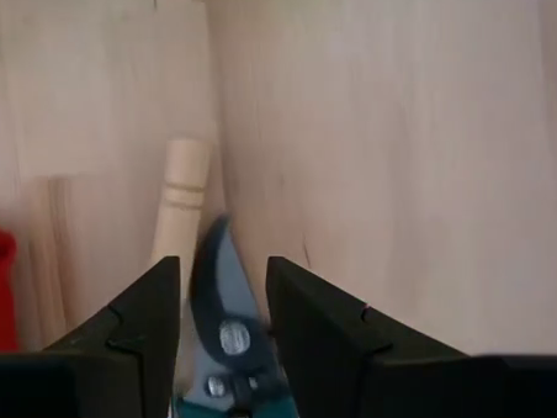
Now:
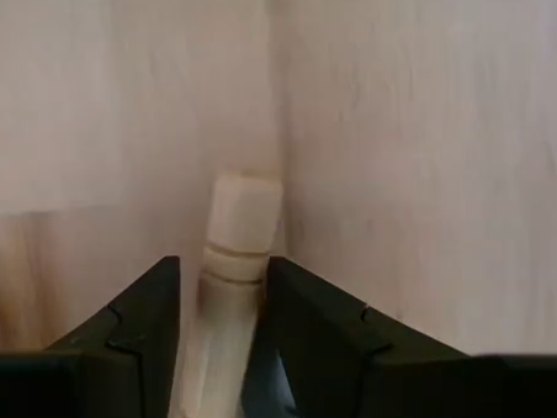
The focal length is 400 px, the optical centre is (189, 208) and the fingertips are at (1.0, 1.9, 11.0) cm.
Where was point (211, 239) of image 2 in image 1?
[166, 180]
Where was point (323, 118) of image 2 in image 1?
[246, 106]
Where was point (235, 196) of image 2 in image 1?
[182, 149]
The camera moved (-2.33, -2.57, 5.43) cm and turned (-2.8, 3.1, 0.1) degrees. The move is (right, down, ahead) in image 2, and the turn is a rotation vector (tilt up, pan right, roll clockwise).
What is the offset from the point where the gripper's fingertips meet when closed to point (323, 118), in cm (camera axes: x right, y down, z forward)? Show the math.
In image 1: (246, 106)
Lens distortion: small
With the camera's turn undone = (246, 106) rotated by (2.8, -3.1, -0.1) degrees = (224, 86)
Disparity in x = 224 − 323 = -99 px
Pixels from centre = 224 − 189 = 35 px
Depth = (focal length × move right − pixels from centre × move ahead) / disparity = (400 × (-2.33) − 35 × 5.43) / (-99) = (-932 − 190.05) / (-99) = -1122.05 / (-99) = 11.3 cm
Right of the camera = (x − centre x) × depth / focal length = (323 − 189) × 11.3 / 400 = 3.8 cm
Down from the camera = (y − centre y) × depth / focal length = (118 − 208) × 11.3 / 400 = -2.5 cm
Offset = (right, down, depth) − fingertips = (3.8, -2.5, 11.3) − (1.0, 1.9, 11.0) = (2.8, -4.4, 0.3) cm
Between the fingers? no
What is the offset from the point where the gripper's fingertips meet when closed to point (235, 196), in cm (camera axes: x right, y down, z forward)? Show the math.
In image 1: (182, 149)
Lens distortion: small
With the camera's turn undone = (182, 149) rotated by (2.8, -3.1, -0.1) degrees = (160, 129)
Disparity in x = 160 − 235 = -75 px
Pixels from centre = 160 − 189 = -29 px
Depth = (focal length × move right − pixels from centre × move ahead) / disparity = (400 × (-2.33) − (-29) × 5.43) / (-75) = (-932 − (-157.47)) / (-75) = -774.53 / (-75) = 10.3 cm
Right of the camera = (x − centre x) × depth / focal length = (235 − 189) × 10.3 / 400 = 1.2 cm
Down from the camera = (y − centre y) × depth / focal length = (196 − 208) × 10.3 / 400 = -0.3 cm
Offset = (right, down, depth) − fingertips = (1.2, -0.3, 10.3) − (1.0, 1.9, 11.0) = (0.2, -2.2, -0.7) cm
Between the fingers? no
